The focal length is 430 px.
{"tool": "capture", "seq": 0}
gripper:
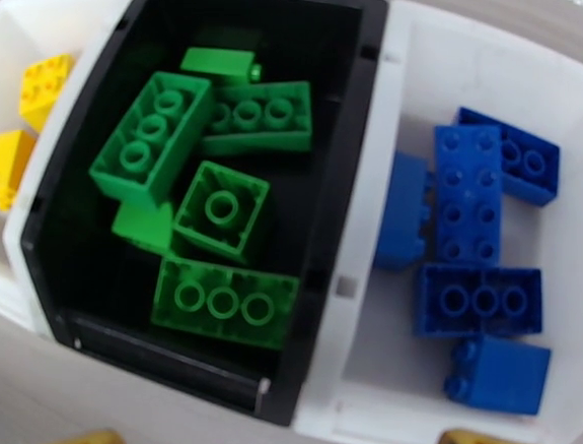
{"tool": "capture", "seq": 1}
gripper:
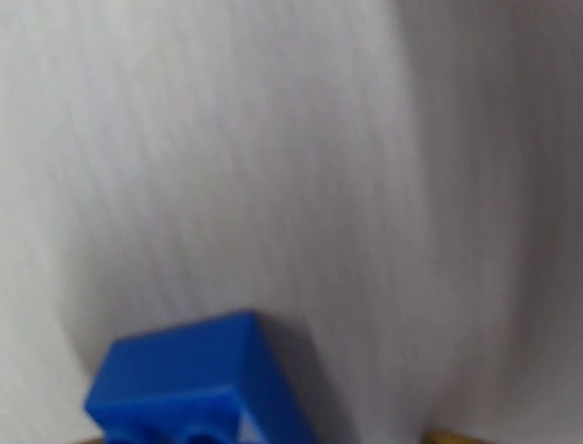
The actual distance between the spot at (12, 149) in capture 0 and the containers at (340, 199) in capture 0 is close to 7.8in.
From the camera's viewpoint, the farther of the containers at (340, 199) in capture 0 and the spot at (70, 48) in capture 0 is the spot at (70, 48) in capture 0.
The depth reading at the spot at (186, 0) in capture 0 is 7.0in.
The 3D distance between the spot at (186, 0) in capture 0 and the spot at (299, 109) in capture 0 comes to 3.2in.
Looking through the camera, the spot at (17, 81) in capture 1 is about 2.3in away.
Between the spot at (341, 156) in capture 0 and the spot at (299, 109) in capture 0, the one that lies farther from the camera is the spot at (299, 109) in capture 0.
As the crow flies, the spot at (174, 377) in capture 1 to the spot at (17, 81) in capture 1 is 2.2in.
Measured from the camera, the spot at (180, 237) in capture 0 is 7.4in away.
